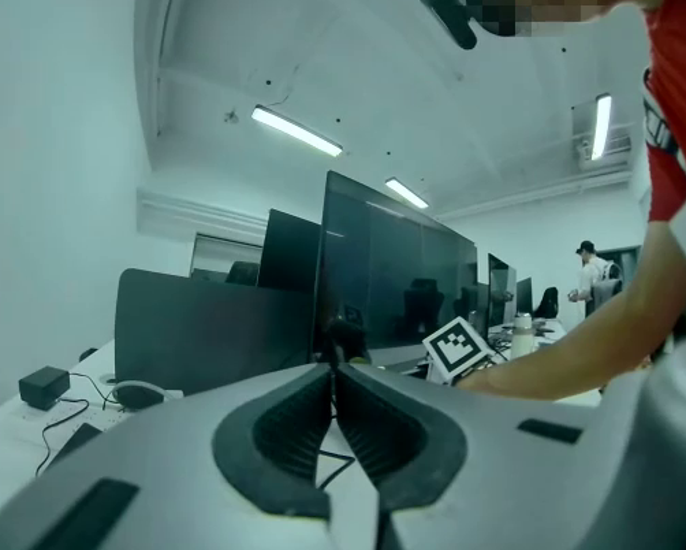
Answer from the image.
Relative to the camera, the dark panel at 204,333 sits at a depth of 0.32m.
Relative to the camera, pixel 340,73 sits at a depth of 1.79m.
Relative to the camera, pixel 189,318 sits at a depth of 0.30m.
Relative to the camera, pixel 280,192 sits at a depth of 3.42m.
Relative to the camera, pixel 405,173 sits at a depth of 3.63m.
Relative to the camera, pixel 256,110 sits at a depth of 1.71m.
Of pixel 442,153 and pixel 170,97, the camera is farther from pixel 442,153.
